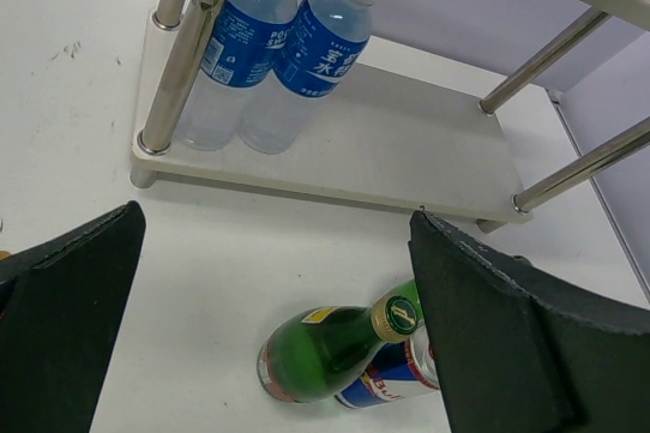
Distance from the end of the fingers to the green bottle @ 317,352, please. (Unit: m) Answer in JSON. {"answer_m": 0.226}
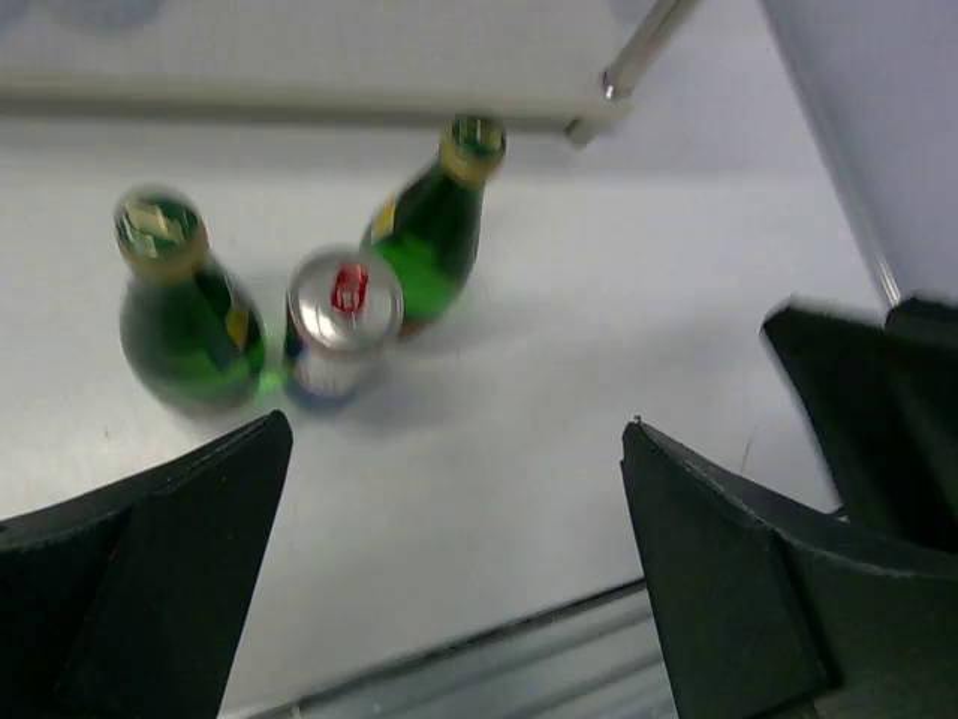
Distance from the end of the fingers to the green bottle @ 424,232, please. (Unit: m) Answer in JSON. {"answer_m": 0.167}
